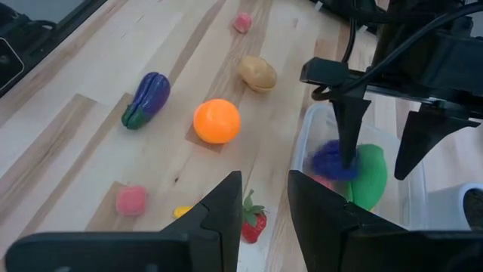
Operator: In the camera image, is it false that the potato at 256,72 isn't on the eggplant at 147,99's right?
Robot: yes
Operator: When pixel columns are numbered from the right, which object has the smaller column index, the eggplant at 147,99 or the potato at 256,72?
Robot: the potato
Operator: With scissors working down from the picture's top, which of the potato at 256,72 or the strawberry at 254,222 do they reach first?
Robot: the potato
